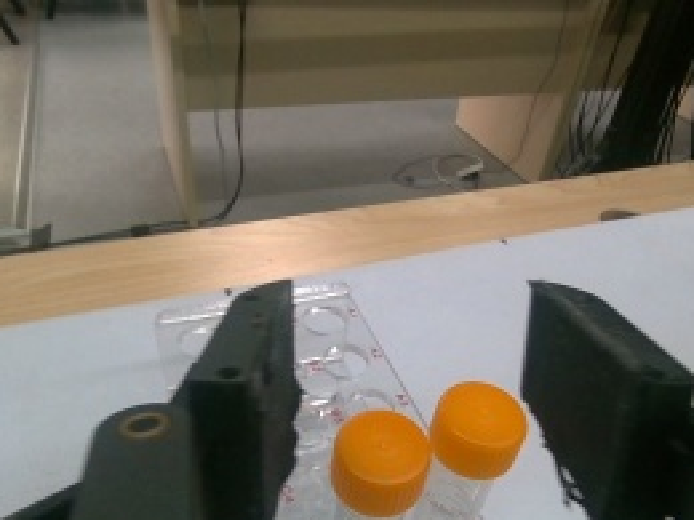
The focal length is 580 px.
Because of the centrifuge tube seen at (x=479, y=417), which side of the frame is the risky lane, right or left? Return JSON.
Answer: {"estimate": "right"}
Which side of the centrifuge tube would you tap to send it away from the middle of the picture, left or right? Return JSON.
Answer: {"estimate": "left"}
